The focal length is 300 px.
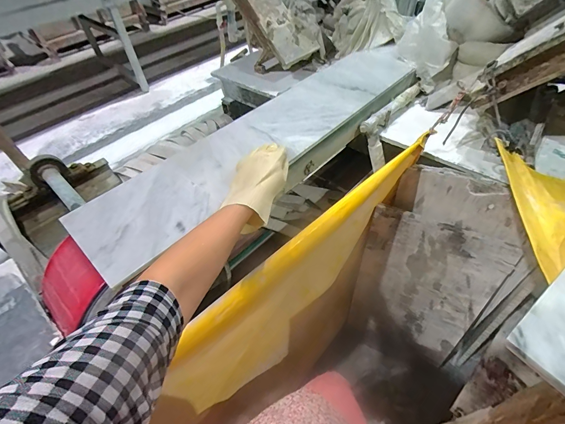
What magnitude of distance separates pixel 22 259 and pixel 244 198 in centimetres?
78.0

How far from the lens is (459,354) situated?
3.286 ft

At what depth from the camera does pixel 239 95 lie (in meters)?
1.252

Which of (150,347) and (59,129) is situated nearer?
(150,347)

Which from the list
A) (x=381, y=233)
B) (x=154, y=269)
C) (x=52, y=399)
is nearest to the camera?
(x=52, y=399)

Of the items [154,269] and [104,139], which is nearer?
[154,269]

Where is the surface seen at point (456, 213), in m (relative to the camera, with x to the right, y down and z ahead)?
(0.385, 0.003, 0.658)

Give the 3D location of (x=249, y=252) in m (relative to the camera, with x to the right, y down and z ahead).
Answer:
(-0.089, 0.110, 0.808)

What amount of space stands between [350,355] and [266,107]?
2.904ft

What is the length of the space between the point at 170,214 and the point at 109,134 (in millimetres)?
2246

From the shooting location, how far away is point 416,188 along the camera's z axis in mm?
691

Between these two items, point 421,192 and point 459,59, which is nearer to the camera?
point 421,192

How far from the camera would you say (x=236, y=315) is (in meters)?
0.514

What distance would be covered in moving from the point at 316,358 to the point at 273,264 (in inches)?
22.54

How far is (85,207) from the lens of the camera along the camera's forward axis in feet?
1.684

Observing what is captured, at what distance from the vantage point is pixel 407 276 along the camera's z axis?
0.799 m

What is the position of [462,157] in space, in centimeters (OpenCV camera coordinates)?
(39.0, -11.9, 64.8)

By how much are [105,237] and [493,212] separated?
0.725 metres

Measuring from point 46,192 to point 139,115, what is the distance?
191.9 cm

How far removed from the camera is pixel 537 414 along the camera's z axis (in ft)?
1.176

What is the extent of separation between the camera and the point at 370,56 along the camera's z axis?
0.896 metres

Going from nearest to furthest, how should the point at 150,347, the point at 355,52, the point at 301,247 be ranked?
the point at 150,347, the point at 301,247, the point at 355,52

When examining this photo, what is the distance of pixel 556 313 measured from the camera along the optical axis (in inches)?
11.72
